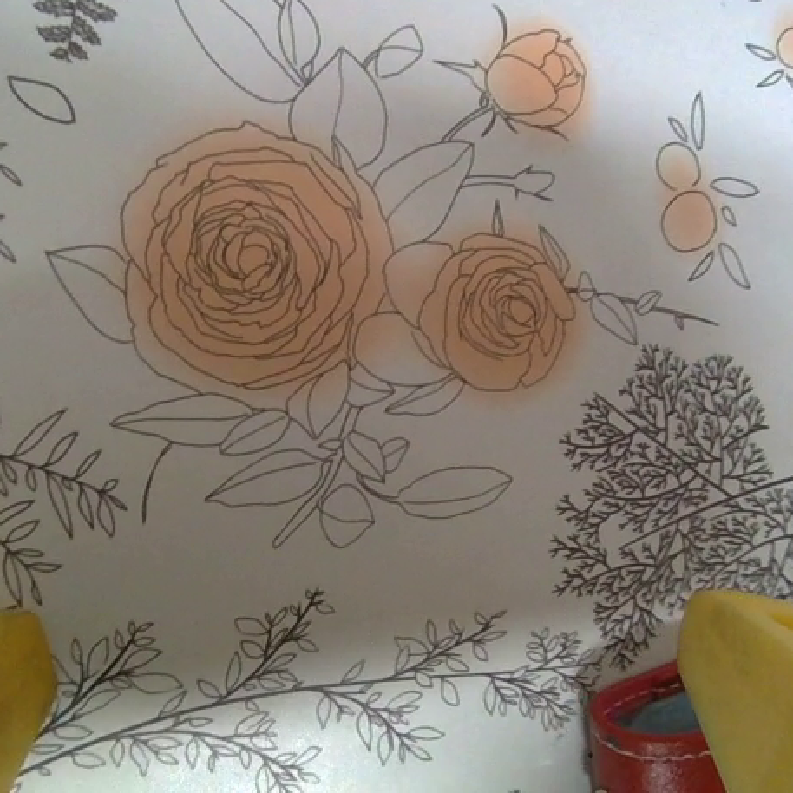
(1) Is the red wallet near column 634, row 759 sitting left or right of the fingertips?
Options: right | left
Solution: right
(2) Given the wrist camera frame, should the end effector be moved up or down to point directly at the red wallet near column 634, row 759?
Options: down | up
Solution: down
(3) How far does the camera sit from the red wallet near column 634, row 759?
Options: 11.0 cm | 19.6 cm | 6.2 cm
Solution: 11.0 cm
